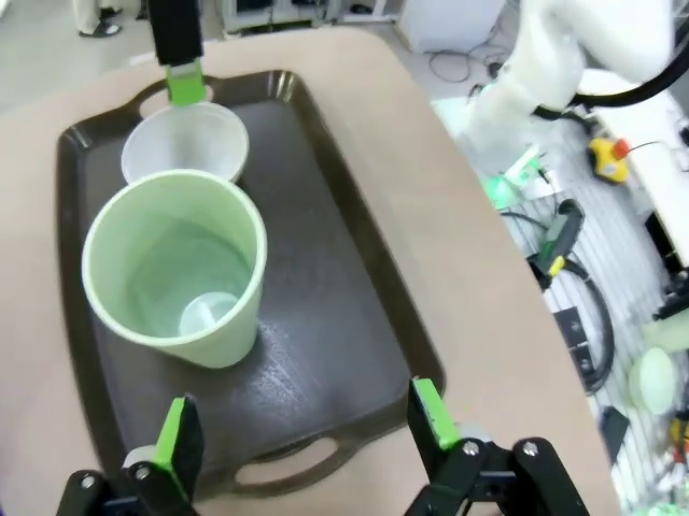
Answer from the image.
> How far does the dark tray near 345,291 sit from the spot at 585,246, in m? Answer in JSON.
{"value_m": 0.516}
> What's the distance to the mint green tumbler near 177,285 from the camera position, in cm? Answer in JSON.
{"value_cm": 27.9}
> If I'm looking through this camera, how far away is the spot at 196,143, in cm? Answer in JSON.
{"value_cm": 36.1}
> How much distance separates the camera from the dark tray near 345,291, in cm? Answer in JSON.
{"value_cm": 34.4}
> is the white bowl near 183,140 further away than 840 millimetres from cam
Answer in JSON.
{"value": false}
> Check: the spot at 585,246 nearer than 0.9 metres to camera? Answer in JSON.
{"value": true}
